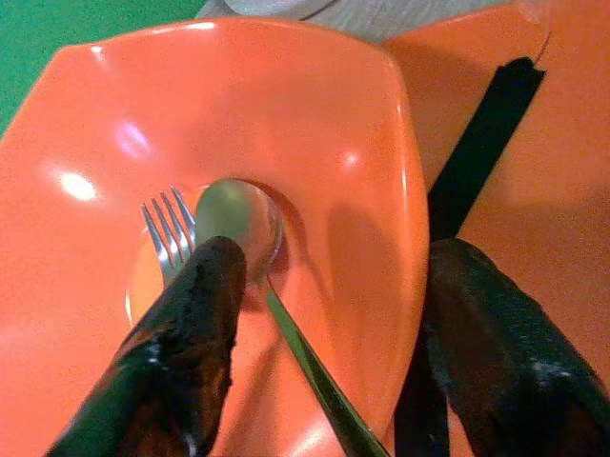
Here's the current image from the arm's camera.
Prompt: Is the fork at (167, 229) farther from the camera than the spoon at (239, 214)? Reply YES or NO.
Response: YES

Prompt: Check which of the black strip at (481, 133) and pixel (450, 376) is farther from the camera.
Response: the black strip at (481, 133)

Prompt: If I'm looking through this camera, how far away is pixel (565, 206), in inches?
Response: 4.8 in

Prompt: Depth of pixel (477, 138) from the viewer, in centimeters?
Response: 14.5 cm

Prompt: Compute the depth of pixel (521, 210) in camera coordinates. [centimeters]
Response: 12.8 cm

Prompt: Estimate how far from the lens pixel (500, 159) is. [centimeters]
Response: 13.8 cm

